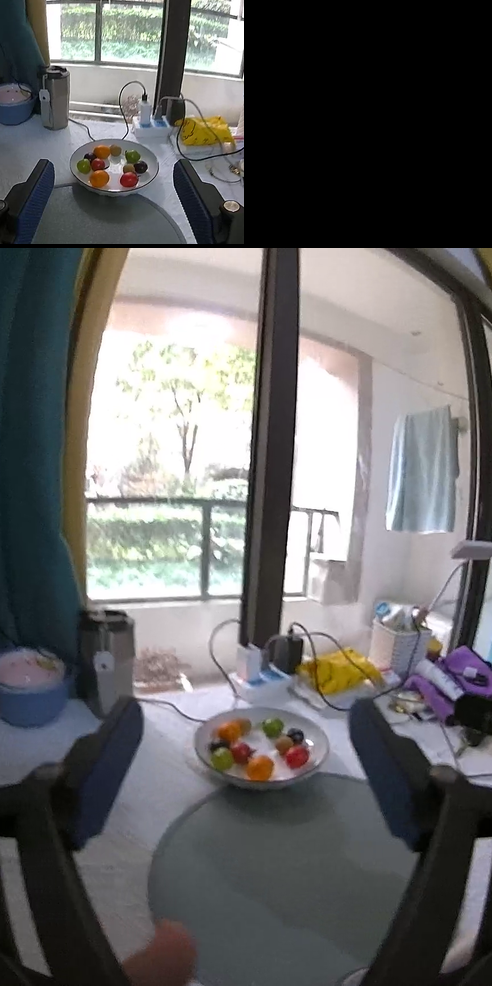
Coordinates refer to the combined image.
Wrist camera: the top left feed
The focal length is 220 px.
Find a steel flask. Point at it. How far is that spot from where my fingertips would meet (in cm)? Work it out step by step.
Where the fingertips would meet: pixel (114, 164), depth ≈ 12.9 cm
Steel flask: pixel (55, 97), depth ≈ 54.3 cm
Ahead = object depth − fingertip depth = 54.3 − 12.9 = 41.4 cm
Right of the fingertips ≈ -14.6 cm
Down from the fingertips ≈ -5.2 cm
Total distance = √(ahead² + right² + down²) = √(41.4² + (-14.6)² + (-5.2)²) = 44.2 cm
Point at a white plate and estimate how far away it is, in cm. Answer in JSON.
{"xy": [151, 174], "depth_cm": 41.3}
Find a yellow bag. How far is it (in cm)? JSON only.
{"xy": [206, 135], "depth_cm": 48.4}
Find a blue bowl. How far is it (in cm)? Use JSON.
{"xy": [10, 106], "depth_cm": 52.7}
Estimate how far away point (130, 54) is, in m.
2.07
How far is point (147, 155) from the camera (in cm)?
46.2
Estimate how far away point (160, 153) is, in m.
0.51
